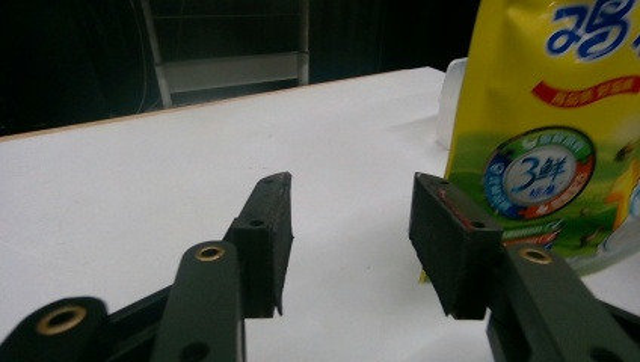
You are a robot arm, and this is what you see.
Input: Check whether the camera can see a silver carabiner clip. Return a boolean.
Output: false
Input: The spot at pixel (64, 76) vs the spot at pixel (230, 331), which is nearer the lens?
Output: Of the spot at pixel (230, 331) and the spot at pixel (64, 76), the one nearer the lens is the spot at pixel (230, 331).
Input: Where in the image can you see the yellow pouch?
Output: (554, 136)
Input: At what distance from the camera does the spot at pixel (429, 234) appear? Use cm. A rough figure will do.
Output: The distance from the camera to the spot at pixel (429, 234) is 9 centimetres.
